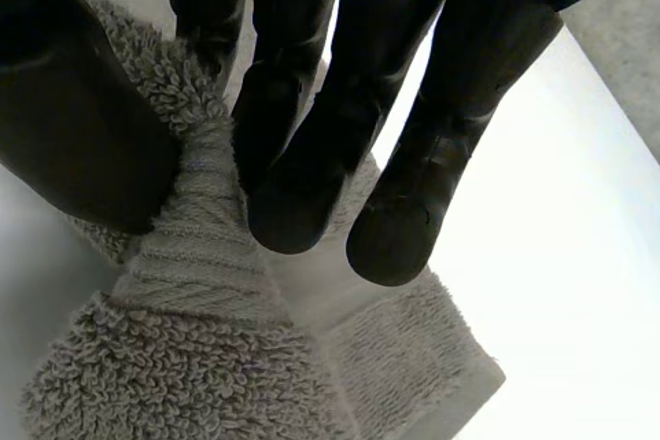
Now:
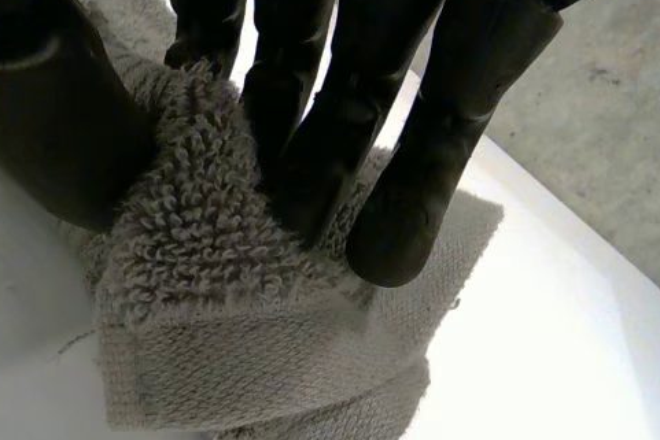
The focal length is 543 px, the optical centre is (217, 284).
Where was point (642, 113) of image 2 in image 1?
out of view
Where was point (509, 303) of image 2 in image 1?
[613, 398]
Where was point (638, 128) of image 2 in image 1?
out of view
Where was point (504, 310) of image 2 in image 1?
[604, 403]
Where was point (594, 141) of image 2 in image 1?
out of view
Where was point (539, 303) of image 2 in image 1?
[646, 404]
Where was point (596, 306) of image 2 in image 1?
out of view
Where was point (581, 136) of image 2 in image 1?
out of view
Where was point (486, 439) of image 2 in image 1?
out of view
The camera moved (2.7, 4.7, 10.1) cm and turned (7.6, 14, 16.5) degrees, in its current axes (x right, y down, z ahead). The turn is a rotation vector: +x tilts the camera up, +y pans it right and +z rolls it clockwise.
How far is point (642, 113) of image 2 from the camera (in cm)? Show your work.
Same point in image 1: out of view, so can't triangulate
Depth ≈ 52.0 cm
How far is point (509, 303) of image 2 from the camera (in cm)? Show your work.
Same point in image 1: (613, 398)
Lens distortion: small
With the camera's turn undone = (613, 398) rotated by (-7.6, -14, -16.5) degrees = (468, 366)
Shift in y = 366 - 303 = 63 px
Pixels from centre = 366 - 284 = 82 px
Depth = (focal length × move down - pixels from centre × move ahead) / shift = (543 × 4.7 - 82 × 10.1) / 63 = (2552.1 - 828.2) / 63 = 1723.9 / 63 = 27.4 cm
